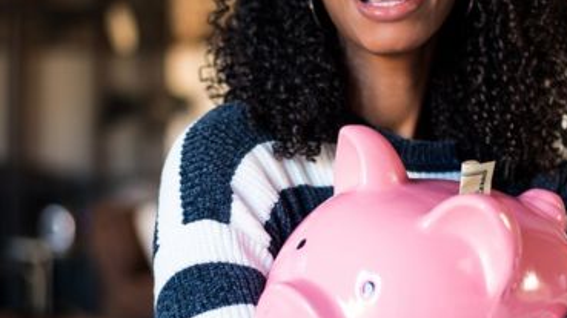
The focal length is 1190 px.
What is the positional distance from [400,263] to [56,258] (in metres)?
4.77

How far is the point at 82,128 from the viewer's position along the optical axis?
5578 mm

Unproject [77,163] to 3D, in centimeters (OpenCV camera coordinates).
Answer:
(-97, 2, 557)

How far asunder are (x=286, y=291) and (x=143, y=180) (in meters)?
4.86

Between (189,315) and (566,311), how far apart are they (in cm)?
32

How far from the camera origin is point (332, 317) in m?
0.91

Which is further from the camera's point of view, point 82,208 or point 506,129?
point 82,208

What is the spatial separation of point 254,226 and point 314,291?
14cm

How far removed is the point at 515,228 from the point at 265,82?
1.24 feet

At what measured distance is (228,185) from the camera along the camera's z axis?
1062 mm

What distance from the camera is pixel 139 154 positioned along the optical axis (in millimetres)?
5697

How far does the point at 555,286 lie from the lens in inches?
38.7

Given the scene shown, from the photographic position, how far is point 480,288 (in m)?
0.91

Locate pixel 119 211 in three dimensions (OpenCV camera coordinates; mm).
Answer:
(-646, 205, 4662)

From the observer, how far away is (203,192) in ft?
3.47

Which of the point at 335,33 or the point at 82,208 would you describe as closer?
the point at 335,33

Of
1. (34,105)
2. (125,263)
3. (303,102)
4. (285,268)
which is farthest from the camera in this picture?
(34,105)

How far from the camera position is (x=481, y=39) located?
122 centimetres

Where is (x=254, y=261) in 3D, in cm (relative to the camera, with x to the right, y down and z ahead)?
(-3, 9, 102)

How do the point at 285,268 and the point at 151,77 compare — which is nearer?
the point at 285,268

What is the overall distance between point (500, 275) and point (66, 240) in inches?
185

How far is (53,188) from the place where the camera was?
5524 millimetres

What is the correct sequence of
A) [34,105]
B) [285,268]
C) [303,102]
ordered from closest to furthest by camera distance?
[285,268]
[303,102]
[34,105]
